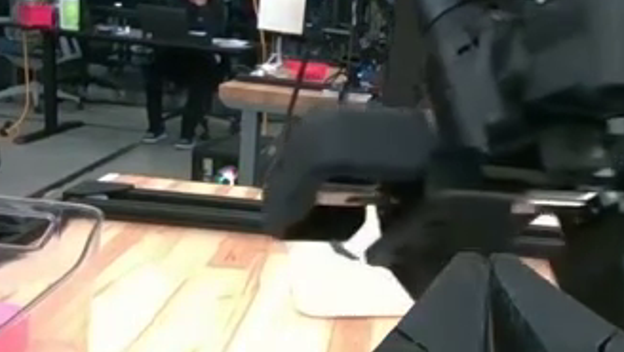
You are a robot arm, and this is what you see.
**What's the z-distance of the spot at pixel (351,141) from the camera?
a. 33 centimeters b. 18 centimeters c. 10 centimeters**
b. 18 centimeters

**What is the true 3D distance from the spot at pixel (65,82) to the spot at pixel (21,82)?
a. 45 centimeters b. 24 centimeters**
b. 24 centimeters

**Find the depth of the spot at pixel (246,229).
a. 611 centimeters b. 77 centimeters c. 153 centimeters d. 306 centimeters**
b. 77 centimeters

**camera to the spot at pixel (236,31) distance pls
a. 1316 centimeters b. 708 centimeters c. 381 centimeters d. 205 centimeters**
c. 381 centimeters

